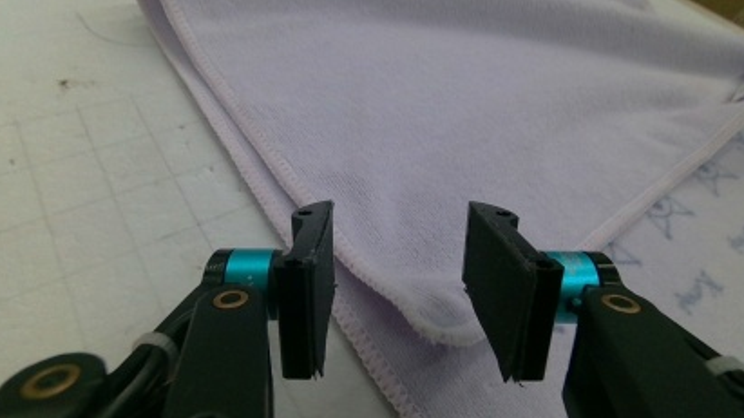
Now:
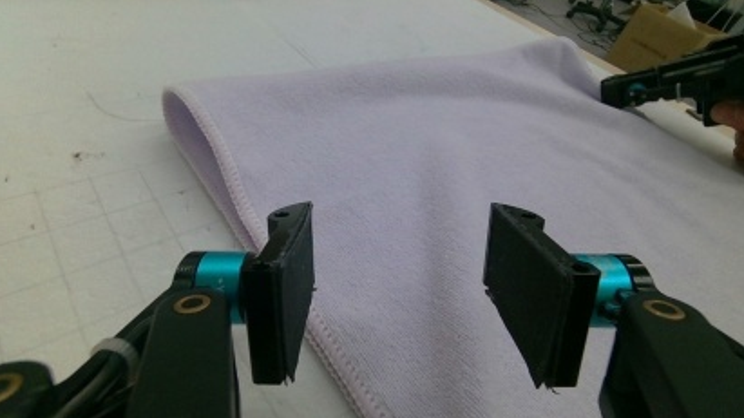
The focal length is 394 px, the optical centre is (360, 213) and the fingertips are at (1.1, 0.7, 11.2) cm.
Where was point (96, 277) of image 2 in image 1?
[83, 220]
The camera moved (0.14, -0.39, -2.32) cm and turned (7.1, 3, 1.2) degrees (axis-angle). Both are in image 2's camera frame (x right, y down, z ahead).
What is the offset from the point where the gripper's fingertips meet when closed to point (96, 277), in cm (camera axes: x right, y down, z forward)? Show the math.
In image 1: (83, 220)
Lens distortion: small
Corrected for the turn = (83, 220) rotated by (-7.1, -3, -1.2) degrees = (48, 277)
Parallax in x = 48 - 96 = -48 px
Pixels from centre = 48 - 360 = -312 px
Depth = (focal length * move right - pixels from centre * move ahead) / parallax = (394 * 0.14 - (-312) * (-2.32)) / (-48) = (55.16 - 723.84) / (-48) = -668.68 / (-48) = 13.9 cm
Right of the camera = (x - centre x) * depth / focal length = (96 - 360) * 13.9 / 394 = -9.3 cm
Down from the camera = (y - centre y) * depth / focal length = (277 - 213) * 13.9 / 394 = 2.3 cm
From the fingertips = (right, down, depth) - fingertips = (-9.3, 2.3, 13.9) - (1.1, 0.7, 11.2) = (-10.4, 1.6, 2.7) cm
Between the fingers? no
